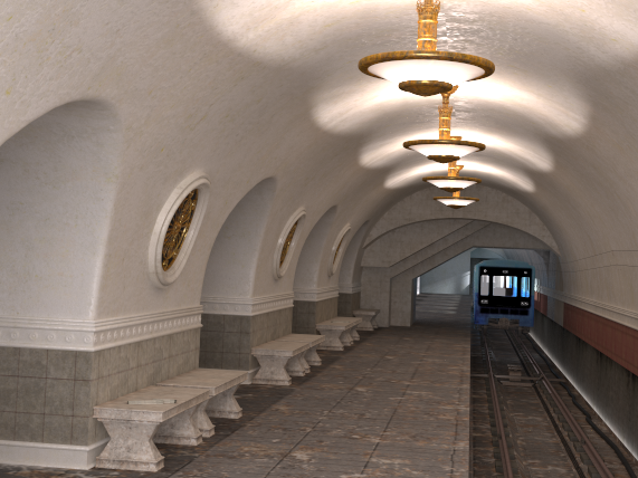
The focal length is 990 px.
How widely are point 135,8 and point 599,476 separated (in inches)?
397

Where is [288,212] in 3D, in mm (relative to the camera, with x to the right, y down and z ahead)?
(-458, -401, 15074)

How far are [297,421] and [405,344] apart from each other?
1139 cm

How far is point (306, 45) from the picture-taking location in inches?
349

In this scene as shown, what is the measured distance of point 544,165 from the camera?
16878mm

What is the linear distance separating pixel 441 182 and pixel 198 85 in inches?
354

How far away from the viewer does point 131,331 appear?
9.21 m

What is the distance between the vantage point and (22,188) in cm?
815

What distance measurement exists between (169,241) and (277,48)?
7.95 feet

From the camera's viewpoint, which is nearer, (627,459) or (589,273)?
(627,459)

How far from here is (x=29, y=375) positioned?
8377 millimetres

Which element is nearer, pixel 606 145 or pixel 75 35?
pixel 75 35

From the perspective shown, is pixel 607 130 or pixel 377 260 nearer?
pixel 607 130

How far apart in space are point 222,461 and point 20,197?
288 cm

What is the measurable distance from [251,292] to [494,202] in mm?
13222

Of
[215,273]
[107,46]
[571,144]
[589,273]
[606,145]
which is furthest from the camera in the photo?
[589,273]

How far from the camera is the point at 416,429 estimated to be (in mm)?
10931

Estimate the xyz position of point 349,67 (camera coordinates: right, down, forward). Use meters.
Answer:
(0.31, -1.78, 10.23)

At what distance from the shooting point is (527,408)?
2112cm

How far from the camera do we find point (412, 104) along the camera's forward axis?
1327 centimetres

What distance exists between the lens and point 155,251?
940 centimetres

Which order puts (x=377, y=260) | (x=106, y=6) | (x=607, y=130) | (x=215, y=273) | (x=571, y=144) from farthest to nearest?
(x=377, y=260) → (x=215, y=273) → (x=571, y=144) → (x=607, y=130) → (x=106, y=6)

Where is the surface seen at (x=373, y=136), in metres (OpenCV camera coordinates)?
(0.84, -1.56, 15.08)
